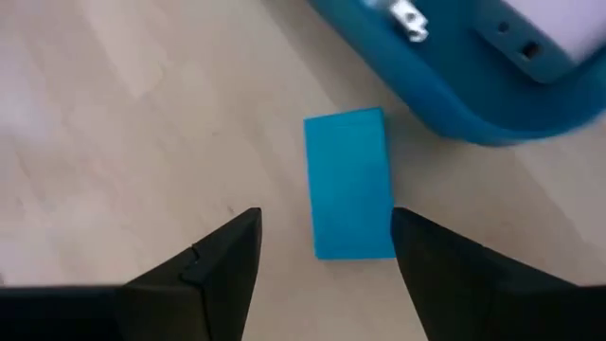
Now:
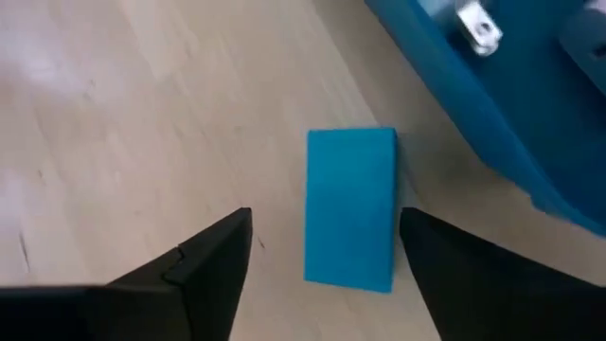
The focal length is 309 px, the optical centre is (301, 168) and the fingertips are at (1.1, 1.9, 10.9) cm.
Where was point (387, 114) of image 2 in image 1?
[351, 103]
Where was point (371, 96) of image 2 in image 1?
[334, 90]
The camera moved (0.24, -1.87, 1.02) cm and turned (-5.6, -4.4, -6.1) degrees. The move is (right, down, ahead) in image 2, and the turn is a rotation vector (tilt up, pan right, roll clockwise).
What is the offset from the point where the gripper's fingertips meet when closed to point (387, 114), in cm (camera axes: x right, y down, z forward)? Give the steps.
In image 1: (351, 103)
Lens distortion: small
Corrected for the turn = (351, 103) rotated by (5.6, 4.4, 6.1) degrees = (386, 77)
Parallax in y = 77 - 114 = -37 px
Pixels from centre = 77 - 168 = -91 px
Depth = (focal length * move down - pixels from centre * move ahead) / parallax = (309 * (-1.87) - (-91) * 1.02) / (-37) = (-577.83 - (-92.82)) / (-37) = -485.01 / (-37) = 13.1 cm
Right of the camera = (x - centre x) * depth / focal length = (387 - 301) * 13.1 / 309 = 3.6 cm
Down from the camera = (y - centre y) * depth / focal length = (114 - 168) * 13.1 / 309 = -2.3 cm
From the fingertips = (right, down, depth) - fingertips = (3.6, -2.3, 13.1) - (1.1, 1.9, 10.9) = (2.5, -4.2, 2.2) cm
If I closed now, would that point be between the fingertips? no
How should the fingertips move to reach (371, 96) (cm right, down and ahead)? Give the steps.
In image 1: (334, 90)
Lens distortion: small
Corrected for the turn = (334, 90) rotated by (5.6, 4.4, 6.1) degrees = (370, 61)
Parallax in y = 61 - 96 = -35 px
Pixels from centre = 61 - 168 = -107 px
Depth = (focal length * move down - pixels from centre * move ahead) / parallax = (309 * (-1.87) - (-107) * 1.02) / (-35) = (-577.83 - (-109.14)) / (-35) = -468.69 / (-35) = 13.4 cm
Right of the camera = (x - centre x) * depth / focal length = (371 - 301) * 13.4 / 309 = 3.0 cm
Down from the camera = (y - centre y) * depth / focal length = (96 - 168) * 13.4 / 309 = -3.1 cm
From the fingertips = (right, down, depth) - fingertips = (3.0, -3.1, 13.4) - (1.1, 1.9, 10.9) = (1.9, -5.0, 2.5) cm
If I closed now, would that point be between the fingertips? no
